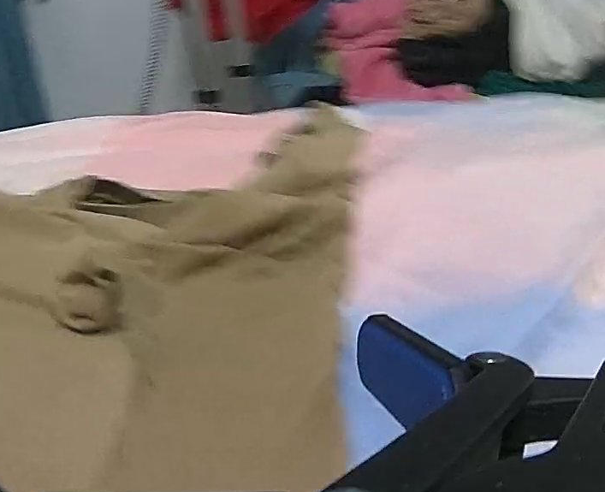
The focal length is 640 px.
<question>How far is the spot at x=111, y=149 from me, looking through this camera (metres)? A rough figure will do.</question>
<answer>Maybe 0.64 metres.</answer>
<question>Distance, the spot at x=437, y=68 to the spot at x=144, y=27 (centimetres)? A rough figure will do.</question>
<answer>~94 centimetres</answer>
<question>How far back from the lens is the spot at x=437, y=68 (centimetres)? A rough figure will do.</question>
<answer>The spot at x=437, y=68 sits about 124 centimetres away.</answer>
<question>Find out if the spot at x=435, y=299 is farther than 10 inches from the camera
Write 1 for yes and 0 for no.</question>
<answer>1</answer>
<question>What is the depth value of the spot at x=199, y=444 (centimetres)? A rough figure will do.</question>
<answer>31 centimetres, roughly.</answer>
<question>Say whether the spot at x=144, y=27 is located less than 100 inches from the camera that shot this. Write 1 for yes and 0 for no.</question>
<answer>1</answer>
